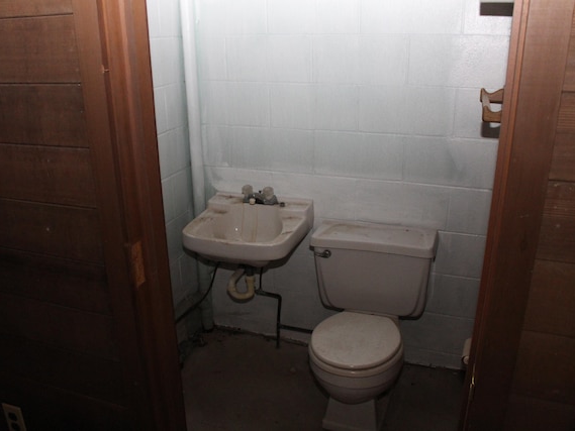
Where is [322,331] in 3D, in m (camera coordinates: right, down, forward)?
(0.15, 0.48, 2.12)

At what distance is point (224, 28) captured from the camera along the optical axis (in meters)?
2.28

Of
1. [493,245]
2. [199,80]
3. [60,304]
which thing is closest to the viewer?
[493,245]

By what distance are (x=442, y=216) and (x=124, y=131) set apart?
1.54 metres

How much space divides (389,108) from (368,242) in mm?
574

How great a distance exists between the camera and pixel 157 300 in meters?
1.32

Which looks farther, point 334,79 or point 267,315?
point 267,315

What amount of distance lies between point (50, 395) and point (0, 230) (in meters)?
0.53

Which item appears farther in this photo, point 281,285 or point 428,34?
point 281,285

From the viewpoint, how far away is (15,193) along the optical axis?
129 centimetres

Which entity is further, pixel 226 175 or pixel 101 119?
pixel 226 175

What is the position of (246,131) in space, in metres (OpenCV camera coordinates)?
(-0.20, -0.40, 2.41)

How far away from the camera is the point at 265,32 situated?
2233 mm

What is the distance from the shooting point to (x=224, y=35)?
90.2 inches

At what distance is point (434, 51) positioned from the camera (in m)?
2.05

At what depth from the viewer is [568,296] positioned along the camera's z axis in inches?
38.3

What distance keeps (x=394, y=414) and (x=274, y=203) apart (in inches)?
42.8

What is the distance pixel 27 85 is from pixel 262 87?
1273mm

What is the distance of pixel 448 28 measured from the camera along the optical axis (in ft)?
6.56

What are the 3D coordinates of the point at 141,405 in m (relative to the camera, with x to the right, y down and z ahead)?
(-0.40, 0.52, 1.40)

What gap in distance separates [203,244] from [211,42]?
3.02 ft

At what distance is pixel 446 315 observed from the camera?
242cm

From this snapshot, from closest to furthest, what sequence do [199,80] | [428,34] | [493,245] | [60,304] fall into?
[493,245] → [60,304] → [428,34] → [199,80]
